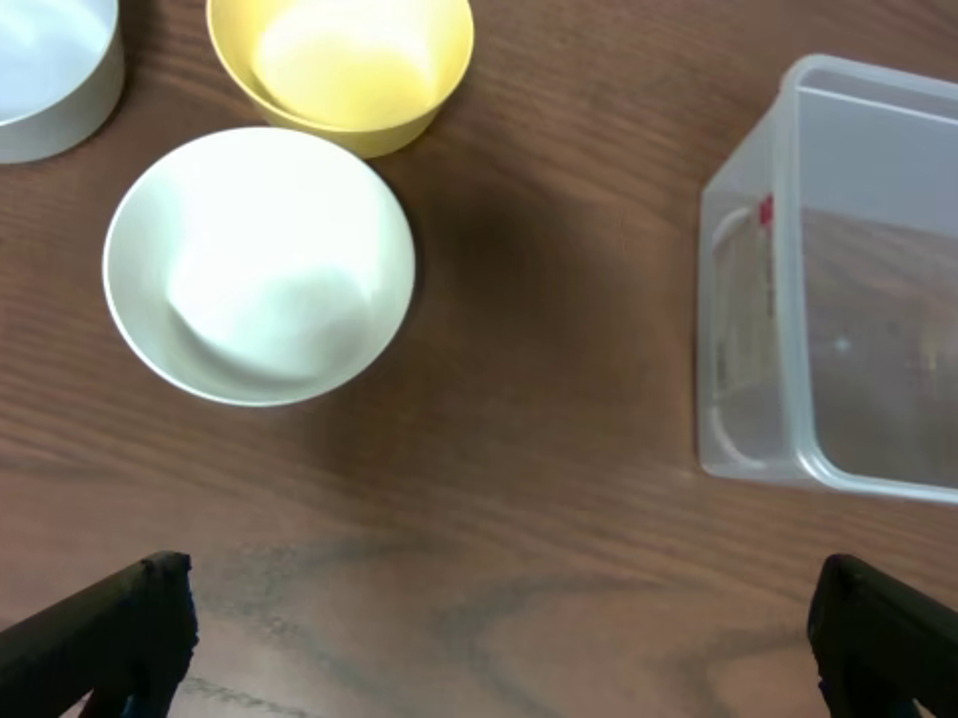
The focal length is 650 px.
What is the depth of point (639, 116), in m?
0.370
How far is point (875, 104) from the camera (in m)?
0.291
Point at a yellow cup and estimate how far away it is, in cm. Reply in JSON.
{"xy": [350, 66], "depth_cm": 33.9}
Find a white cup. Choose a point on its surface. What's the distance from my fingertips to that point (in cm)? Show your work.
Where the fingertips would meet: at (486, 589), depth ~ 9.5 cm
White cup: at (260, 248), depth ~ 30.2 cm
Forward = object depth - fingertip depth = 30.2 - 9.5 = 20.7 cm
Right of the fingertips ~ -10.7 cm
Down from the fingertips ~ -8.6 cm
Straight-line distance = sqrt(forward**2 + right**2 + down**2) = sqrt(20.7**2 + (-10.7)**2 + (-8.6)**2) = 24.8 cm
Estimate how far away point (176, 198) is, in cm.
27.1
